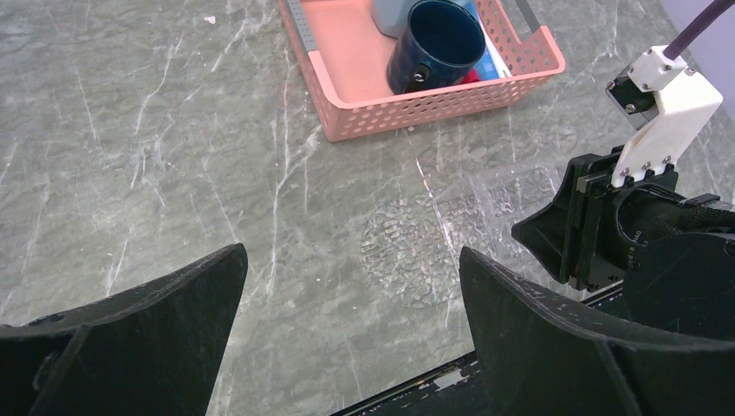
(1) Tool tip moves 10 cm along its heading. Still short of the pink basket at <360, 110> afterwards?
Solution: yes
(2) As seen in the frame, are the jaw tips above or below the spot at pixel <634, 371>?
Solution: above
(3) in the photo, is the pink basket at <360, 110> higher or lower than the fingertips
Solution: higher
